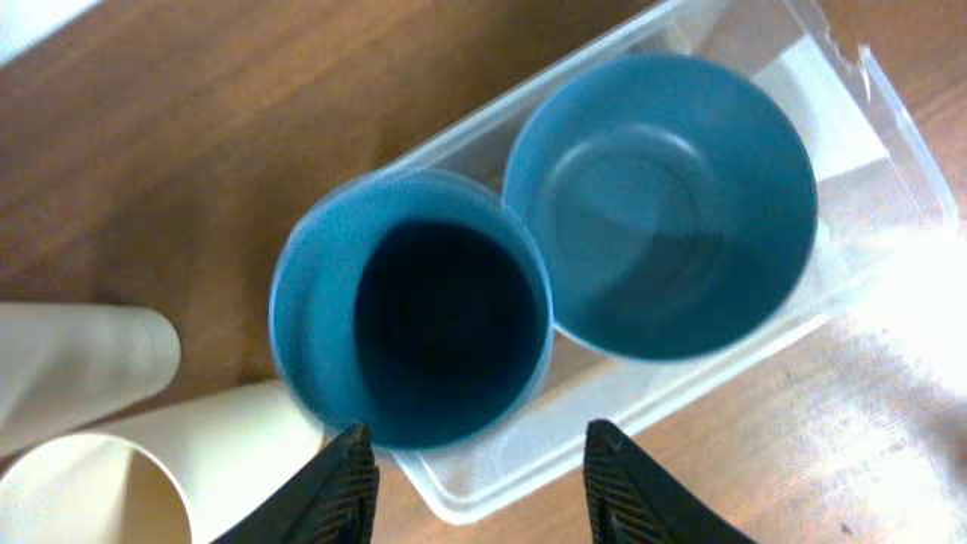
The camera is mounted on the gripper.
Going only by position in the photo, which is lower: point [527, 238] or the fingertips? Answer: The fingertips
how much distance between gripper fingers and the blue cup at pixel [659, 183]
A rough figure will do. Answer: About 27 cm
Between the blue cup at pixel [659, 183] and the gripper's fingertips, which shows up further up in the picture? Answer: The blue cup at pixel [659, 183]
